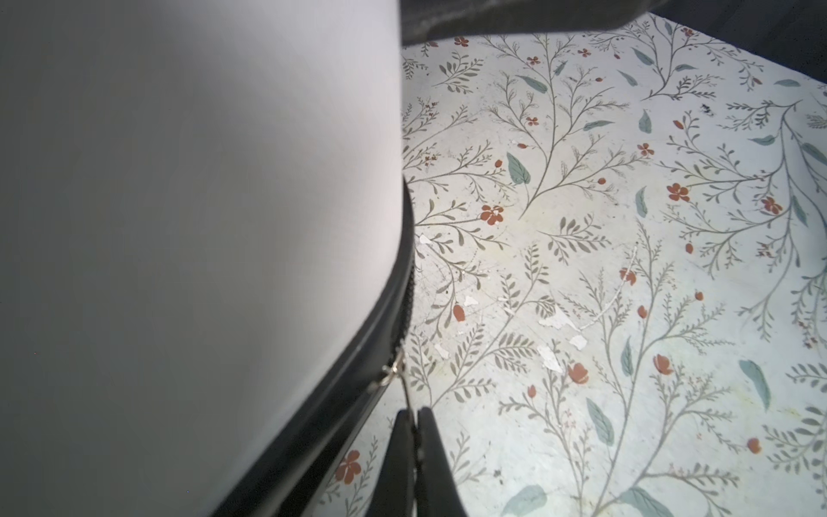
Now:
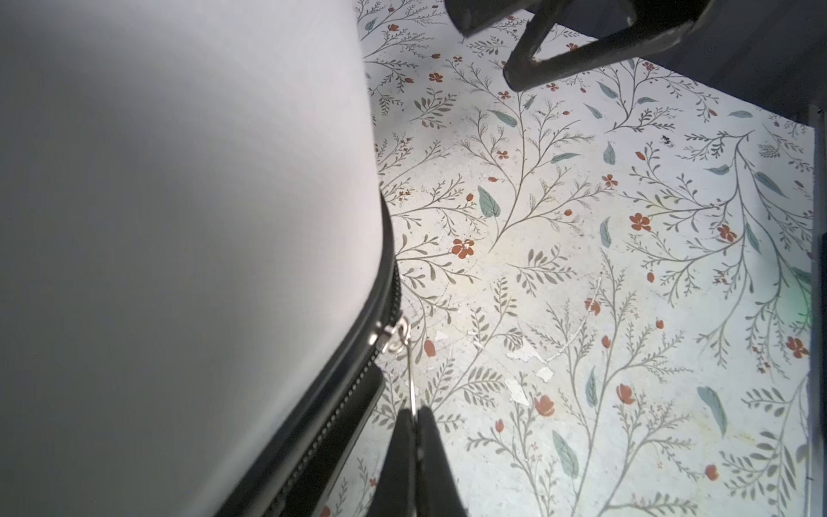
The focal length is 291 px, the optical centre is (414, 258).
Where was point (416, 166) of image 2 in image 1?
[442, 131]
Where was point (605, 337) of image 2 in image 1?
[641, 308]
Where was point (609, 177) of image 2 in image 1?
[645, 146]
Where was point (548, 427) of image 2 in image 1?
[582, 394]
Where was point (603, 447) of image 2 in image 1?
[639, 416]
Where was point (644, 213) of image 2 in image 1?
[682, 183]
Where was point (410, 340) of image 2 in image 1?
[438, 305]
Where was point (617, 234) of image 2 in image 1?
[653, 204]
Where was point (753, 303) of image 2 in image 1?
[800, 277]
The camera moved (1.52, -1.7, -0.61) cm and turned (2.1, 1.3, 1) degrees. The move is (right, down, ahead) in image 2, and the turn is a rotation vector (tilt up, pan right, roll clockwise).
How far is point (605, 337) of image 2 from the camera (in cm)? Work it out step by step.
In image 1: (641, 308)
Lens distortion: small
Without the rotation = (641, 308) rotated by (-2.1, -1.3, -1) degrees = (633, 314)
Parallax in x = 633 - 605 = 28 px
Pixels from centre = 633 - 414 = 219 px
Depth = (focal length * move right - pixels from centre * move ahead) / parallax = (291 * 1.52 - 219 * (-0.61)) / 28 = (442.32 - (-133.59)) / 28 = 575.91 / 28 = 20.6 cm
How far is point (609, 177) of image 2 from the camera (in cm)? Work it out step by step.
In image 1: (645, 146)
Lens distortion: small
Without the rotation = (645, 146) rotated by (-2.1, -1.3, -1) degrees = (630, 156)
Parallax in x = 630 - 609 = 21 px
Pixels from centre = 630 - 414 = 216 px
Depth = (focal length * move right - pixels from centre * move ahead) / parallax = (291 * 1.52 - 216 * (-0.61)) / 21 = (442.32 - (-131.76)) / 21 = 574.08 / 21 = 27.3 cm
